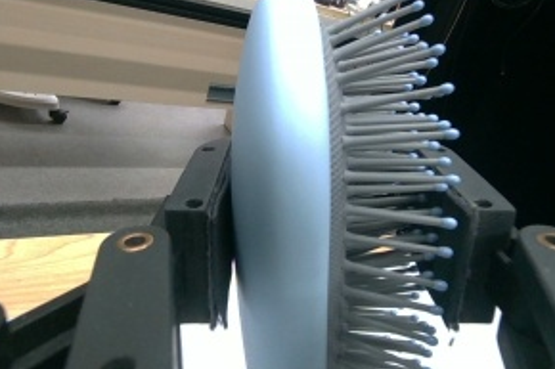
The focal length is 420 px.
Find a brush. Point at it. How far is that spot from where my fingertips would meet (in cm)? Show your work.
Where the fingertips would meet: pixel (313, 174), depth ≈ 11.4 cm
Brush: pixel (341, 224), depth ≈ 7.5 cm
Forward = object depth − fingertip depth = 7.5 − 11.4 = -3.9 cm
Right of the fingertips ≈ 0.2 cm
Down from the fingertips ≈ 0.7 cm
Total distance = √(forward² + right² + down²) = √((-3.9)² + 0.2² + 0.7²) = 4.0 cm
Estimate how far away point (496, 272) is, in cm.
7.6
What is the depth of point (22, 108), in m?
1.707
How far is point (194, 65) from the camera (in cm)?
134.0
